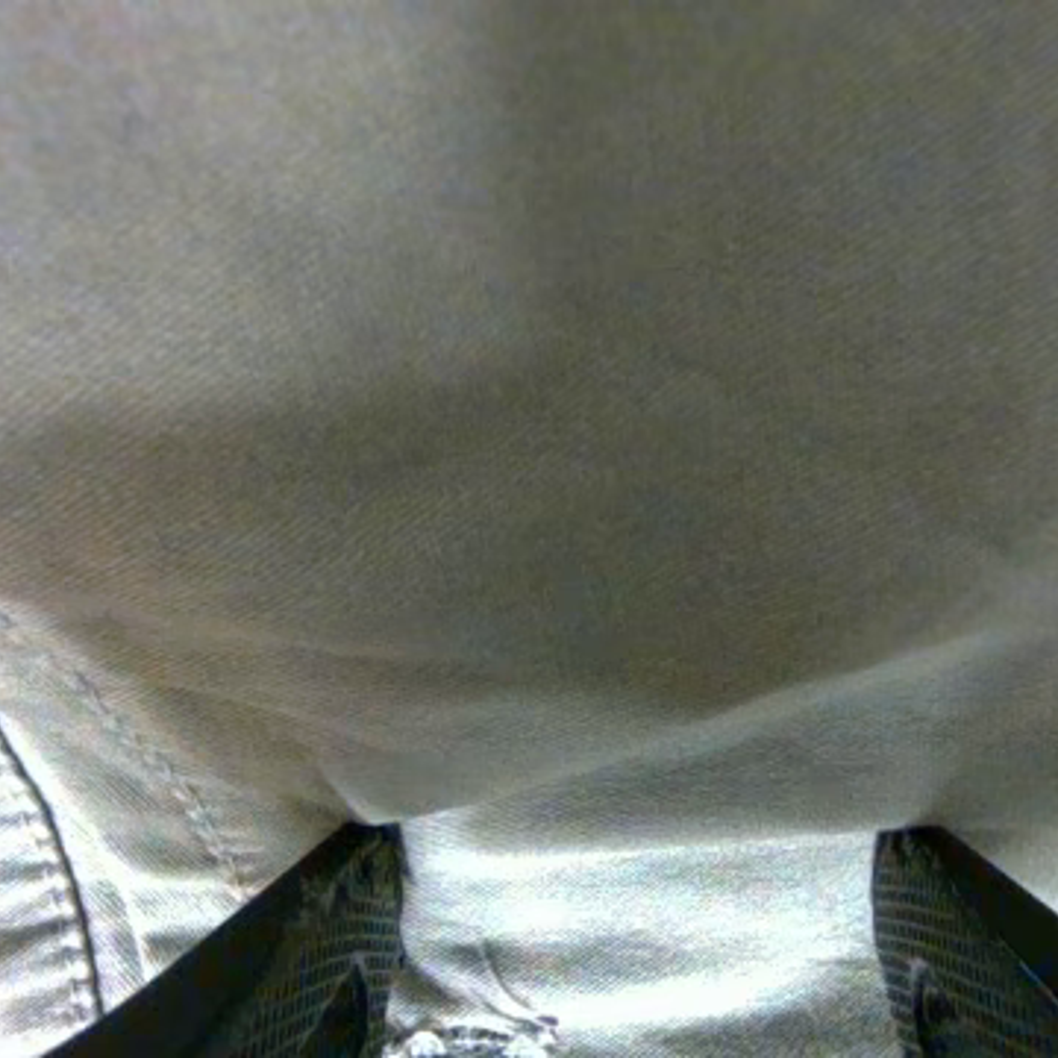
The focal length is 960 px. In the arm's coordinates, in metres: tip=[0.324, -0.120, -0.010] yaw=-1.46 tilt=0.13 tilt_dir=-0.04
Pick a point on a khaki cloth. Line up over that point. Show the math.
Khaki cloth: pixel (630, 354)
Going straight down, the gripper lands at: (626, 841)
Gap right in the image ≈ 0.000 m
Gap up in the image ≈ 0.050 m
Image right, in the arm's axes = (cos(yaw), sin(yaw)) = (cos(-1.46), sin(-1.46)) = (0.111, -0.994)
Image up, in the arm's axes = (-sin(yaw), cos(yaw)) = (0.994, 0.111)
Move = gap right × image right + gap up × image up = 0.000 × (0.111, -0.994) + 0.050 × (0.994, 0.111) = (0.050, 0.006) m
Goal = tip + move = (0.324, -0.120) + (0.050, 0.006) = (0.374, -0.114) m
Distance to move = √(0.050² + 0.006²) = 0.050 m
Lined up before the move (within 0.02 m)? 0.050 ≥ 0.02, so no
